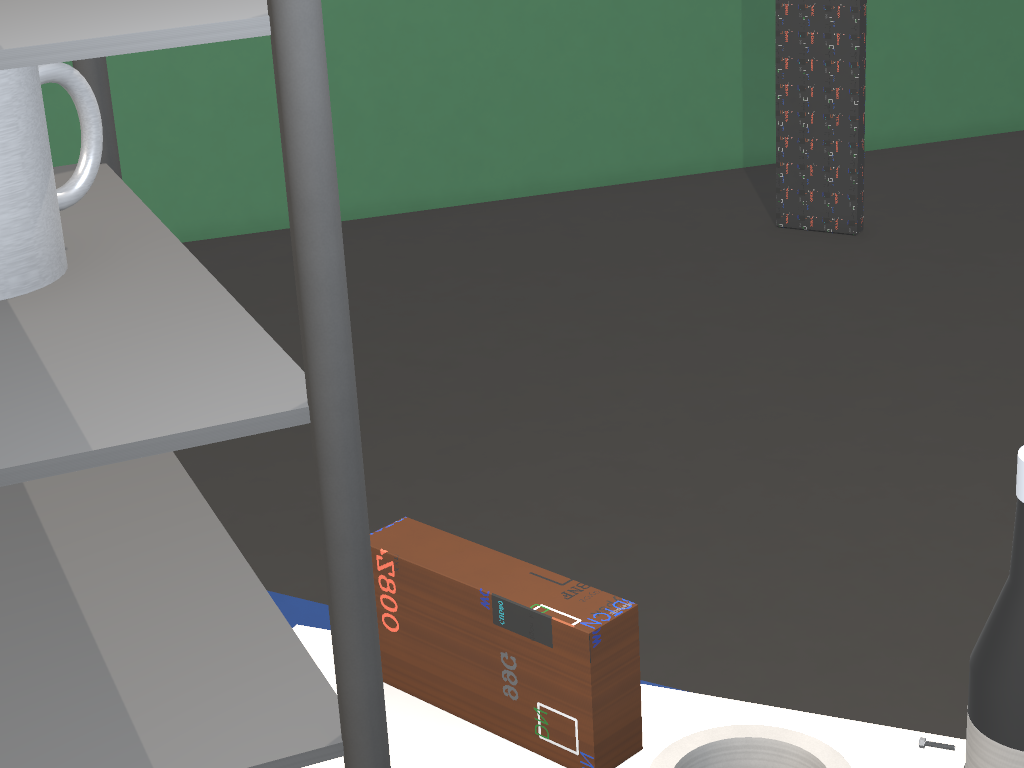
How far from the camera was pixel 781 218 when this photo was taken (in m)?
3.973

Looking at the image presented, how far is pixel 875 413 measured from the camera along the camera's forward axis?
118.73 inches

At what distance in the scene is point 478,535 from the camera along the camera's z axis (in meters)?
2.679

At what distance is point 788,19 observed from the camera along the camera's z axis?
3.810 metres

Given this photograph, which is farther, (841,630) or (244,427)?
(841,630)

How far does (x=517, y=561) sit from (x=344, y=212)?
3287 mm

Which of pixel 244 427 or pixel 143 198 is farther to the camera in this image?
pixel 143 198

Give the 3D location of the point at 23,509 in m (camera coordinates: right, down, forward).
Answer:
(-0.243, 0.062, 0.929)

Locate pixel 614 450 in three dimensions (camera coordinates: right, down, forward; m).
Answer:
(0.161, 0.104, 2.934)

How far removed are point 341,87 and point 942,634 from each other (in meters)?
2.210

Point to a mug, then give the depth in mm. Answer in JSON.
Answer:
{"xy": [33, 175], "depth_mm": 795}

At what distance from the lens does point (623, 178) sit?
172.19 inches

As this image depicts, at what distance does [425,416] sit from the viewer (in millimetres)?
3107

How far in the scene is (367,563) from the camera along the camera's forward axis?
2.246 ft

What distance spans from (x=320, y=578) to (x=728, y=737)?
5.582 ft

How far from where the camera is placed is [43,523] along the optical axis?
91.2cm

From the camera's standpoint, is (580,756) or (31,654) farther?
(580,756)

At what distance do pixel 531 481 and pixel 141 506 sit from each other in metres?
1.931
